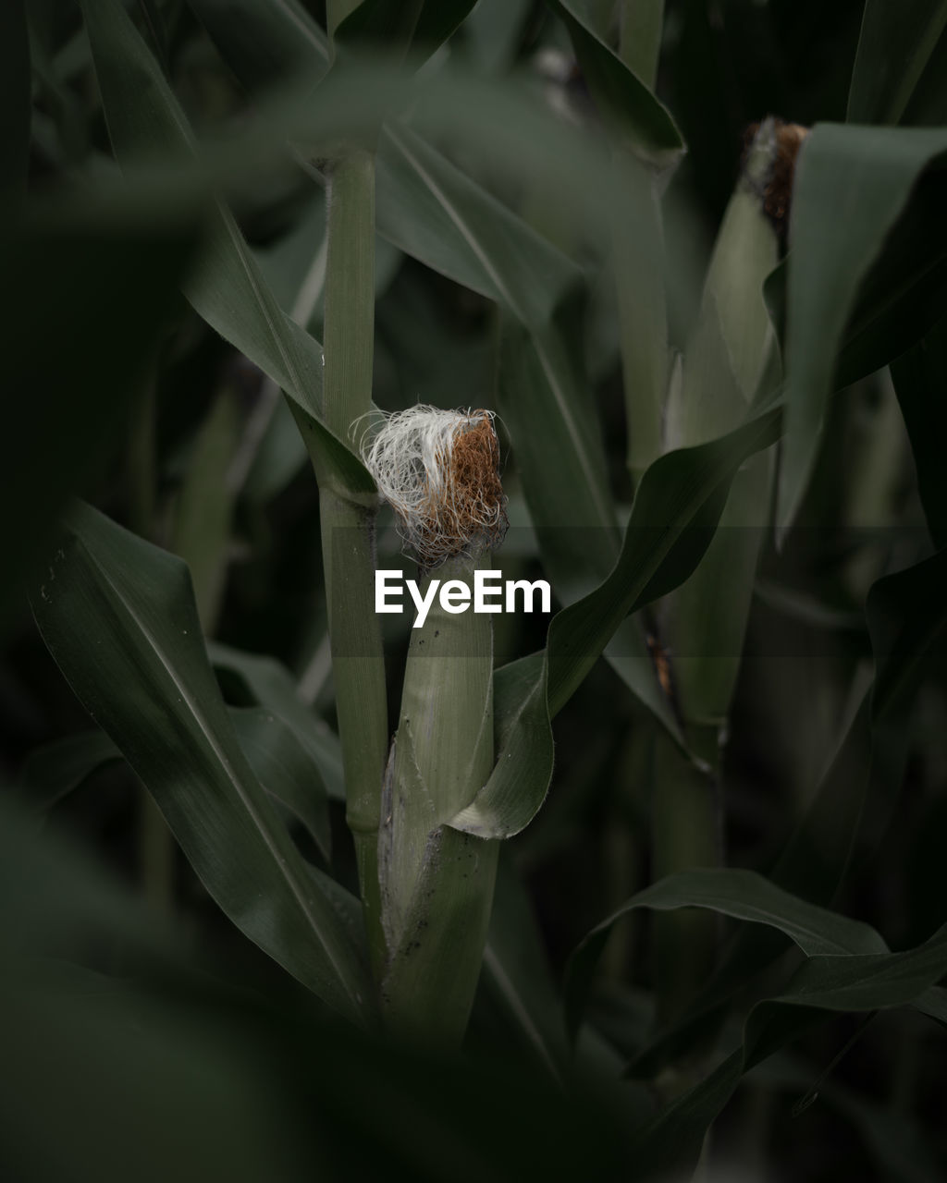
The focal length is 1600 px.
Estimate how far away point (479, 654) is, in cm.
73.2
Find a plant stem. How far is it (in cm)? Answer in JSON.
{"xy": [350, 516], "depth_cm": 72.4}
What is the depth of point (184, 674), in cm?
76.8
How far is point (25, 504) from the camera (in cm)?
45.4
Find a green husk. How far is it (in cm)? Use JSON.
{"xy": [422, 833], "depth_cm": 72.3}
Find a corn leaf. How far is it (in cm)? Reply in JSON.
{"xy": [202, 764], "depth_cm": 75.6}
